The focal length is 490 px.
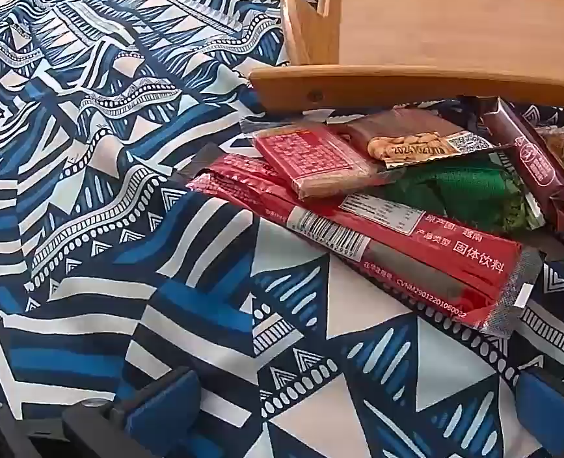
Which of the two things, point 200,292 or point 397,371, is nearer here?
point 397,371

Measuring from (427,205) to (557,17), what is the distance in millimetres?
268

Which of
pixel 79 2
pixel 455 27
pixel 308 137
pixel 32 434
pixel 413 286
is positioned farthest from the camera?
pixel 79 2

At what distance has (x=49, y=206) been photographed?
0.695 ft

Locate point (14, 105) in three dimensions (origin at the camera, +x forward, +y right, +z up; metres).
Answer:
(0.311, -0.199, 0.091)

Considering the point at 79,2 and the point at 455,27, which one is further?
the point at 79,2

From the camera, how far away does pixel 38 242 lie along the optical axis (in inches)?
7.83

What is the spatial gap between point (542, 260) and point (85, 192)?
194 millimetres

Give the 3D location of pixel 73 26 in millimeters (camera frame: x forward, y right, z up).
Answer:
(403, -203, 190)

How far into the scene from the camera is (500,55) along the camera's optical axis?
0.269 m

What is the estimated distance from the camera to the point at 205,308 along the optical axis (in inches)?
6.54

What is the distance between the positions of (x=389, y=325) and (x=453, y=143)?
77mm

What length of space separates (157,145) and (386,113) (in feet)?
0.365

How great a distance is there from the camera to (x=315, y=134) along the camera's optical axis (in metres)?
0.210

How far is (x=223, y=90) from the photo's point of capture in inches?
10.43

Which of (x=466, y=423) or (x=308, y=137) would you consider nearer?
(x=466, y=423)

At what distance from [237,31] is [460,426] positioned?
0.289m

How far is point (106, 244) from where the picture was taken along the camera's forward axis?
18.7 centimetres

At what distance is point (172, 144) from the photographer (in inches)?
9.10

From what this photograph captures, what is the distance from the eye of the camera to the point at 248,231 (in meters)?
0.178

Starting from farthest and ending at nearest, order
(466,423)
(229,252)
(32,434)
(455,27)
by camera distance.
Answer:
1. (455,27)
2. (229,252)
3. (466,423)
4. (32,434)

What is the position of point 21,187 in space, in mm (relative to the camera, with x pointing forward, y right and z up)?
(229, -138, 23)

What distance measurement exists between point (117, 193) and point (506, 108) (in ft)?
0.569
